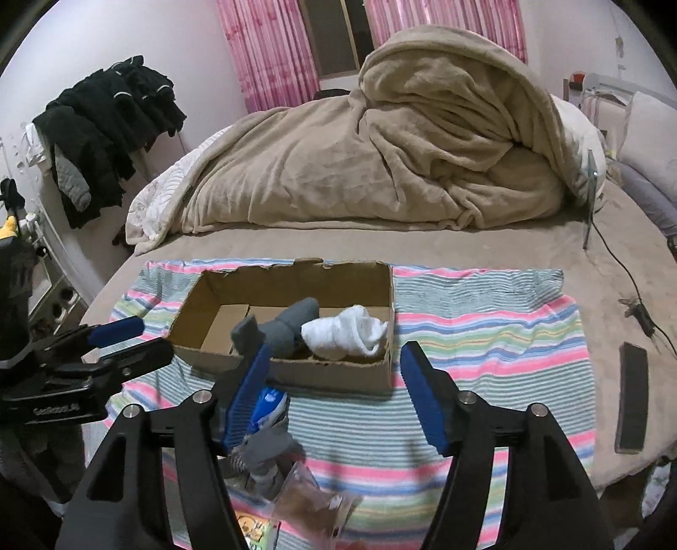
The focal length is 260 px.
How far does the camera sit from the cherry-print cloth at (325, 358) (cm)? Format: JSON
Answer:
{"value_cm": null}
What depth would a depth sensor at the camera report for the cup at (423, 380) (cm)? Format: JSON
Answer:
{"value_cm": null}
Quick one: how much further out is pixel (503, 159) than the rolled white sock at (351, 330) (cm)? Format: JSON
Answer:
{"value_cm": 17.1}
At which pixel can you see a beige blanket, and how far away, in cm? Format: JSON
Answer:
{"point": [402, 148], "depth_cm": 42.2}
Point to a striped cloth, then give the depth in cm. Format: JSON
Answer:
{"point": [487, 334], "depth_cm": 25.3}
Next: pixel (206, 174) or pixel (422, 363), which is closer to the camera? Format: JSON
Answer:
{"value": "pixel (422, 363)"}
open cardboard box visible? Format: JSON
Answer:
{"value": true}
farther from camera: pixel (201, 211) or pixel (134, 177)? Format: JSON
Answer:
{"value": "pixel (134, 177)"}
